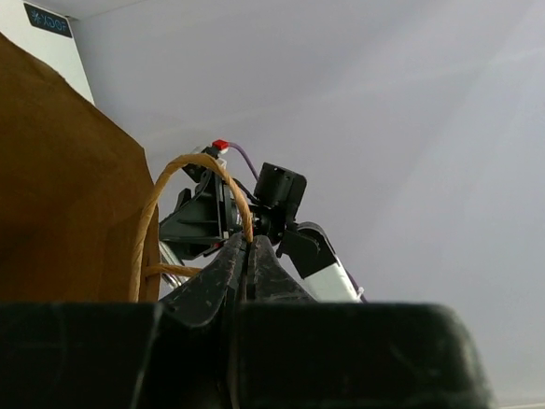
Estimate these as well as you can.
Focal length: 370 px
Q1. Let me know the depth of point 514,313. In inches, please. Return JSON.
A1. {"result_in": 31.6}

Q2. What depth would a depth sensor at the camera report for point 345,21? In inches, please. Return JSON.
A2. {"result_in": 26.3}

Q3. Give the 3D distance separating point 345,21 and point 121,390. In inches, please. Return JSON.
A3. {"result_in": 29.3}

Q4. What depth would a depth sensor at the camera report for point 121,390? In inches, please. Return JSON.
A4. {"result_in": 1.2}

